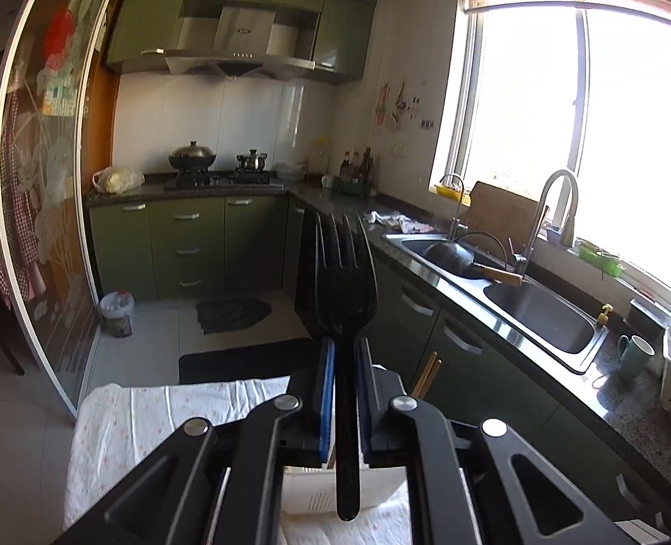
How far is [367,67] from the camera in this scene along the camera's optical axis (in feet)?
5.530

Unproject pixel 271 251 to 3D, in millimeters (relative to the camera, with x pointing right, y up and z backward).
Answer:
(-422, 140, -1877)

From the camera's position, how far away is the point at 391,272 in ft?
2.984

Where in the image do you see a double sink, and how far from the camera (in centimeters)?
(534, 316), 83.9 centimeters

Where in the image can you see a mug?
(633, 356)

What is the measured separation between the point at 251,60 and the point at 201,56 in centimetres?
31.6

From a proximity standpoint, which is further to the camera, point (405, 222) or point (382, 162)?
point (382, 162)

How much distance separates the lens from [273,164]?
214.3 cm

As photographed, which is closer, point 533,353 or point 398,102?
point 533,353

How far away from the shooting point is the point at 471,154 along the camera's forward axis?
1339mm

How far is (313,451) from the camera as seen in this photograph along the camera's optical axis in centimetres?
6.4

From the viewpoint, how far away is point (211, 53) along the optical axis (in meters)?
1.214

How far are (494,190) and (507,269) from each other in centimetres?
41.5

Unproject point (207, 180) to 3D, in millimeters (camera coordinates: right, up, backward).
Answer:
(-817, 585, -1654)

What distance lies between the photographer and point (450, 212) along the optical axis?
4.453 ft

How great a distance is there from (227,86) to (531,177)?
202.9 cm

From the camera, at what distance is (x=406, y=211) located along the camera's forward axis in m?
1.521

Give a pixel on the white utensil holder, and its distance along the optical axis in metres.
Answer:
(313, 490), 0.219 metres

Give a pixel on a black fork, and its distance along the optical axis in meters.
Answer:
(345, 288), 0.119 meters

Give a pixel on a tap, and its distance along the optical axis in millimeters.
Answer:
[536,219], 812 millimeters

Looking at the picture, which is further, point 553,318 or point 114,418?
point 553,318

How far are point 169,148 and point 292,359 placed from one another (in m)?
1.693
